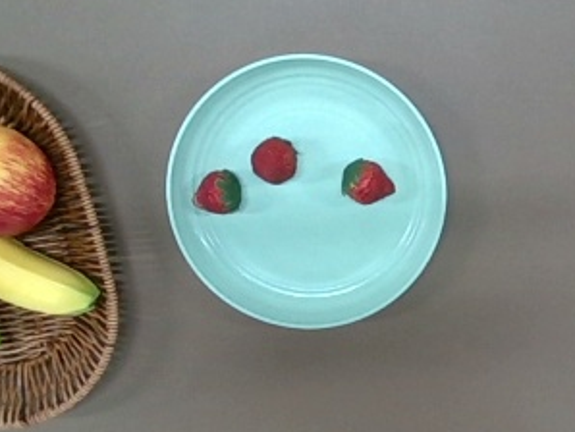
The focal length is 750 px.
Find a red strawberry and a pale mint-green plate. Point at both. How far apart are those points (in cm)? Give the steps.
Red strawberry: pixel (367, 182), depth ≈ 51.6 cm
Pale mint-green plate: pixel (305, 259), depth ≈ 56.2 cm
Difference across the image ≈ 7.2 cm
Depth difference = 56.2 − 51.6 = 4.6 cm
Total distance = √(difference across the image² + depth difference²) = √(7.2² + 4.6²) = 8.5 cm
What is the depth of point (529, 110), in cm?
54.2
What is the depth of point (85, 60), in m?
0.53
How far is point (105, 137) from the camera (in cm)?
54.0
